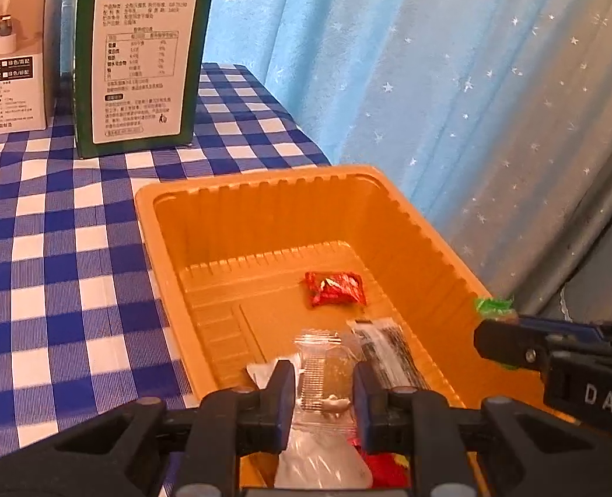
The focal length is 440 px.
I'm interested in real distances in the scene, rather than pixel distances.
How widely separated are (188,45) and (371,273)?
27.4cm

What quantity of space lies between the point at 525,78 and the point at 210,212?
0.834m

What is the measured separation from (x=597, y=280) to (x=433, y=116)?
0.654 m

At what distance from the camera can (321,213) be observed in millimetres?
373

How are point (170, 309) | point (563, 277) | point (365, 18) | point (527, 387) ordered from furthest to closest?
point (563, 277) → point (365, 18) → point (527, 387) → point (170, 309)

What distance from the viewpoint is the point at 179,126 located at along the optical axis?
1.418 ft

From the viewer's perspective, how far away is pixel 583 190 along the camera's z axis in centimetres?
93.1

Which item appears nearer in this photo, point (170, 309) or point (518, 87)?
point (170, 309)

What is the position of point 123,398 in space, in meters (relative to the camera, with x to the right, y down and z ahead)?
(-0.115, 0.092, 0.244)

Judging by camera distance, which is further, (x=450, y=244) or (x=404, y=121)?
(x=450, y=244)

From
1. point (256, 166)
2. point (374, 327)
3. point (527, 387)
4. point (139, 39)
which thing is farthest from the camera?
point (256, 166)

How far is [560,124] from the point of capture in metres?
0.899

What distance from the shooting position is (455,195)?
107.5cm

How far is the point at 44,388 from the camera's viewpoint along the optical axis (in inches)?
9.06

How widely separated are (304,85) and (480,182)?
0.549 m

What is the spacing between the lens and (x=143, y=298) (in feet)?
0.991

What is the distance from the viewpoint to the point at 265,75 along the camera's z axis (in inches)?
28.83

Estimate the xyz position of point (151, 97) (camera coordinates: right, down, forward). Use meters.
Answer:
(-0.152, -0.149, 0.391)

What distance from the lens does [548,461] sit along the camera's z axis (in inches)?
2.39

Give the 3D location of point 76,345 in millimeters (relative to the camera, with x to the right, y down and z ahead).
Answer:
(-155, 63, 260)

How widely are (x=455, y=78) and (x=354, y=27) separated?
0.221 meters

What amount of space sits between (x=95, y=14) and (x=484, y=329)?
1.242 feet
